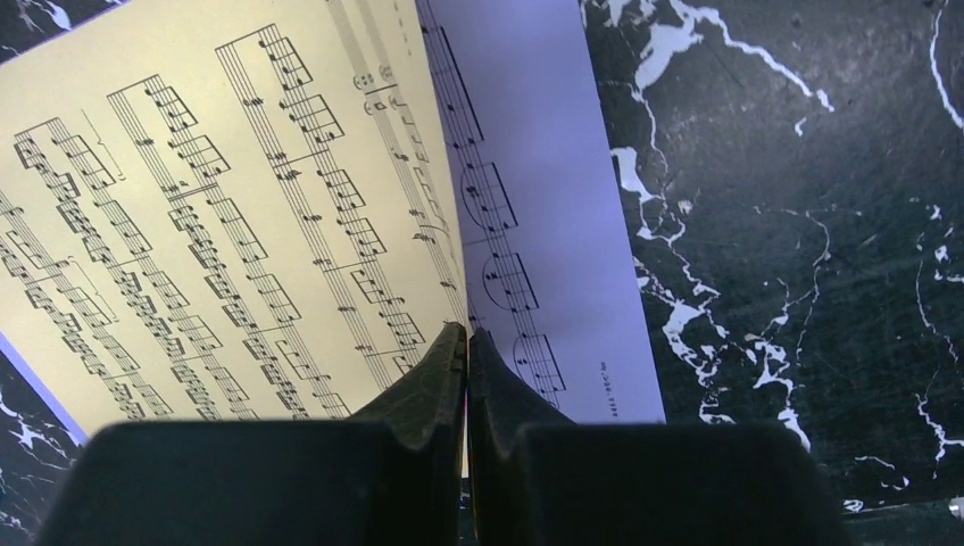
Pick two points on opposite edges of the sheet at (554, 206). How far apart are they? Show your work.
Actual size: about 5.0 cm
Edges: (462, 226), (617, 194)
Size in the image = sqrt((617 - 462)^2 + (226 - 194)^2) = 158 px
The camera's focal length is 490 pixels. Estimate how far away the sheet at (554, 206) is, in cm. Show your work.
Distance from the camera = focal length * actual size / size in the image = 490 * 5.0 / 158 = 15.5 cm
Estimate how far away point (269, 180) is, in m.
0.168
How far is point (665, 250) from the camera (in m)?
0.155
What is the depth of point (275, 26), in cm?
14.5
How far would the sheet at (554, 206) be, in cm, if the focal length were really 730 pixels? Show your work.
Distance from the camera = focal length * actual size / size in the image = 730 * 5.0 / 158 = 23.1 cm
